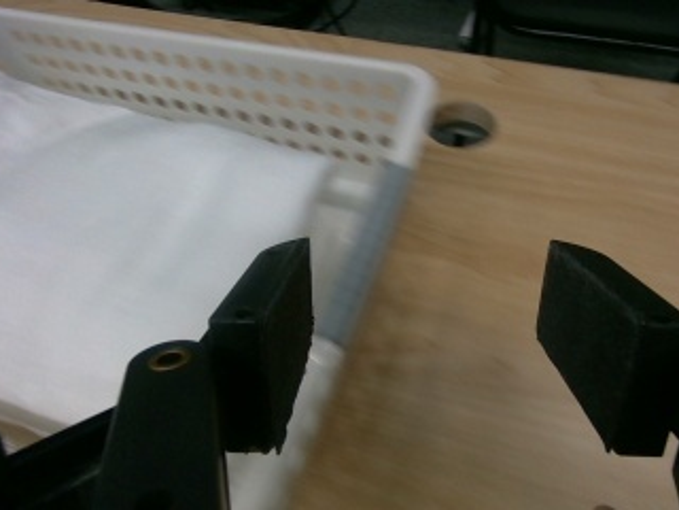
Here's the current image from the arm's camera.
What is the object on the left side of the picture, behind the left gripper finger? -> A white plastic basket.
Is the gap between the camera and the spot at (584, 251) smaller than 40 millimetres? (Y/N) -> N
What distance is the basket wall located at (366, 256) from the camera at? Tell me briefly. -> It's roughly 160 millimetres from the lens.
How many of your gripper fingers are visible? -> Two gripper fingers are visible.
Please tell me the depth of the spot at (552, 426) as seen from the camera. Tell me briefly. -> Depth: 194 millimetres.
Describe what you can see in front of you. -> A white plastic basket with rows of holes in its side sits on a light wooden table, with white cloth-like material inside it. My two black gripper fingers are open in the foreground, and there is a round hole in the table near the basket's corner. Some dark objects are visible past the far edge of the table.
